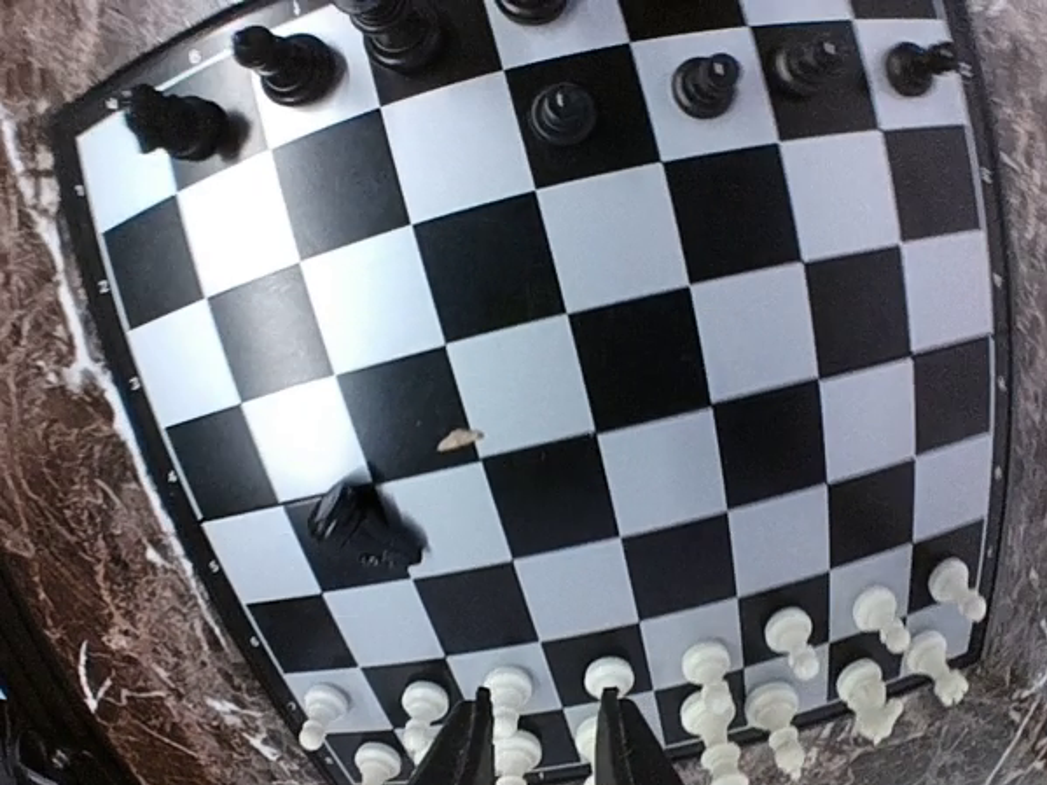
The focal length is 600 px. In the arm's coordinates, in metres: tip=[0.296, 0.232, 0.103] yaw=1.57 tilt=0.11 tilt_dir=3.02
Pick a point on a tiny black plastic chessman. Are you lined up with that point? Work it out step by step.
Tiny black plastic chessman: at (915, 65)
Going straight down, the gripper lands at: (542, 518)
Offset right in the image ≈ 0.099 m
Offset up in the image ≈ 0.128 m
Image right, in the arm's axes = (cos(yaw), sin(yaw)) = (cos(1.57), sin(1.57)) = (0.001, 1.000)
Image up, in the arm's axes = (-sin(yaw), cos(yaw)) = (-1.000, 0.001)
Move = offset right × image right + offset up × image up = 0.099 × (0.001, 1.000) + 0.128 × (-1.000, 0.001) = (-0.128, 0.099) m
Target = tip + move = (0.296, 0.232) + (-0.128, 0.099) = (0.168, 0.331) m
Length of the move = √((-0.128)² + 0.099²) = 0.162 m
Lined up (within 0.02 m)? 0.162 ≥ 0.02, so no
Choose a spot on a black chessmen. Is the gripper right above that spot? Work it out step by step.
Black chessmen: at (298, 65)
Going straight down, the gripper lands at: (542, 518)
Offset right in the image ≈ -0.056 m
Offset up in the image ≈ 0.121 m
Image right, in the arm's axes = (cos(yaw), sin(yaw)) = (cos(1.57), sin(1.57)) = (0.001, 1.000)
Image up, in the arm's axes = (-sin(yaw), cos(yaw)) = (-1.000, 0.001)
Move = offset right × image right + offset up × image up = -0.056 × (0.001, 1.000) + 0.121 × (-1.000, 0.001) = (-0.121, -0.056) m
Target = tip + move = (0.296, 0.232) + (-0.121, -0.056) = (0.175, 0.176) m
Length of the move = √((-0.121)² + (-0.056)²) = 0.133 m
Lined up (within 0.02 m)? 0.133 ≥ 0.02, so no
